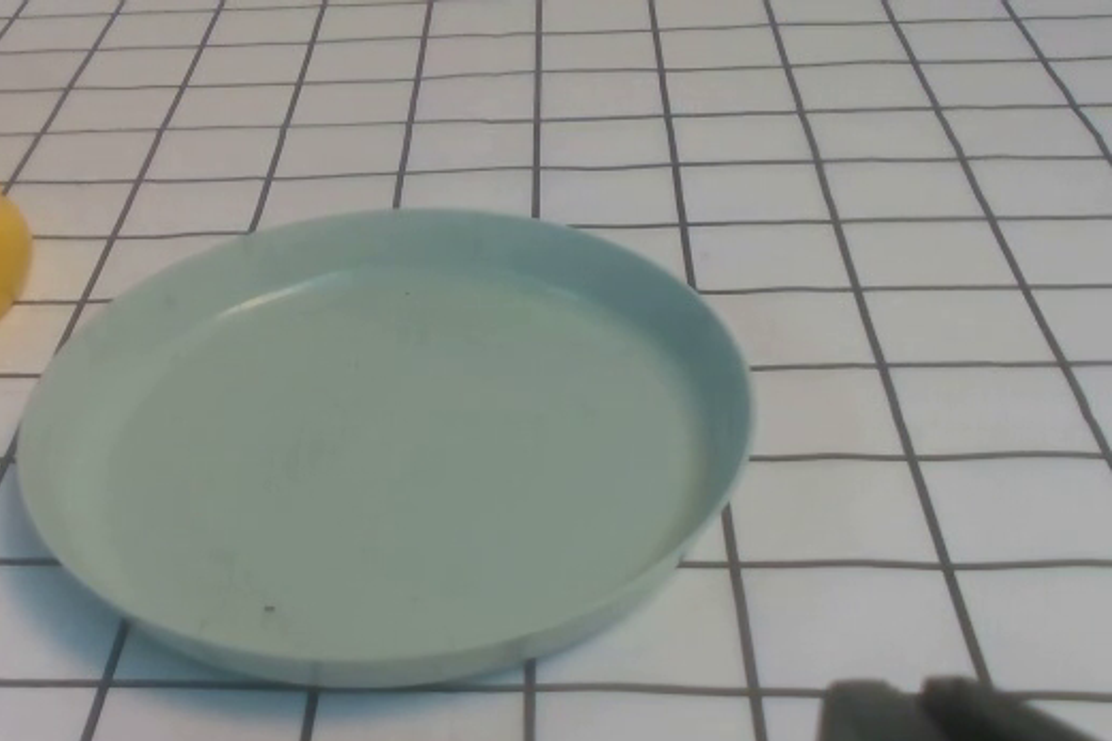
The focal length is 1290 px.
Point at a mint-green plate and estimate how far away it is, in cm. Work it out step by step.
Location: (385, 447)
Endpoints: (17, 480), (751, 418)
Size in pixels = sqrt((751 - 17)**2 + (480 - 418)**2) = 737 px
Actual size ~ 19.6 cm
Depth = focal length * actual size / size in pixels = 1290 * 19.6 / 737 = 34.3 cm
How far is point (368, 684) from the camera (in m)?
0.298
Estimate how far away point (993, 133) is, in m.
0.491
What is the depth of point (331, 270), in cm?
43.2
